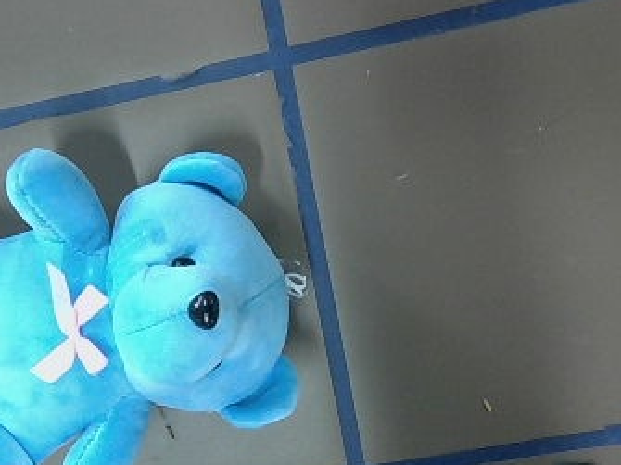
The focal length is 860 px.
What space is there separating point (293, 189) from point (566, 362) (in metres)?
0.171

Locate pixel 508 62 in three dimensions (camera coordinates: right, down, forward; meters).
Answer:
(0.100, -0.086, 0.456)

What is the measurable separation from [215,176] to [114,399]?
0.407 ft

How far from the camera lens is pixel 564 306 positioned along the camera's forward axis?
0.468m

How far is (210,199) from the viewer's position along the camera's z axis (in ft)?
1.388

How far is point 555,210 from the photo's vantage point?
1.520 ft

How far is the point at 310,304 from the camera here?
46.6cm

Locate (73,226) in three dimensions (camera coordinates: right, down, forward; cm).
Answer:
(-11.4, -0.3, 40.6)

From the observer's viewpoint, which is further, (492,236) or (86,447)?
(492,236)

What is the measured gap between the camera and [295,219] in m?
0.461

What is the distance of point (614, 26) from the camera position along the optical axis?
0.456m

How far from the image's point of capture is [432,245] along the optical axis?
0.464 meters

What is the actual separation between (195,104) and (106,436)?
17.9 cm

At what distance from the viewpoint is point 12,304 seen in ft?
1.344

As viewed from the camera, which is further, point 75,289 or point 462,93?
point 462,93

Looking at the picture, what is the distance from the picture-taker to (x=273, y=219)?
461 mm

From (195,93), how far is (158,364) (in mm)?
151

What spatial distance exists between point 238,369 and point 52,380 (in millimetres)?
93

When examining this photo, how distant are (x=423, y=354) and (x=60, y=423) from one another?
19.6 centimetres

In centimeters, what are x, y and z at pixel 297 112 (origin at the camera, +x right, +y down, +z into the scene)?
(-0.7, -6.3, 45.7)

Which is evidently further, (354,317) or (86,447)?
(354,317)
